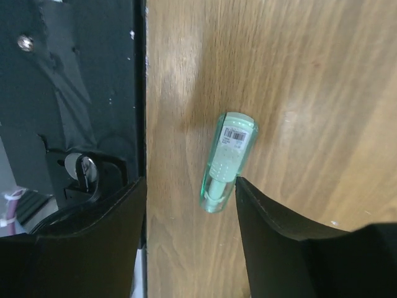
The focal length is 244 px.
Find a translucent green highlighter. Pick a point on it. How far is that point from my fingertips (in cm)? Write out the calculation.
Where the fingertips would meet: pixel (189, 182), depth ≈ 14.9 cm
Translucent green highlighter: pixel (226, 162), depth ≈ 16.7 cm
Ahead = object depth - fingertip depth = 16.7 - 14.9 = 1.8 cm
Right of the fingertips ≈ 2.4 cm
Down from the fingertips ≈ -1.1 cm
Distance = √(ahead² + right² + down²) = √(1.8² + 2.4² + (-1.1)²) = 3.2 cm
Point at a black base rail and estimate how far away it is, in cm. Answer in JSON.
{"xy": [87, 93], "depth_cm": 17.6}
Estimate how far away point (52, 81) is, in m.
0.17
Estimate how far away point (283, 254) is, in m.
0.06
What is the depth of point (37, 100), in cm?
18.5
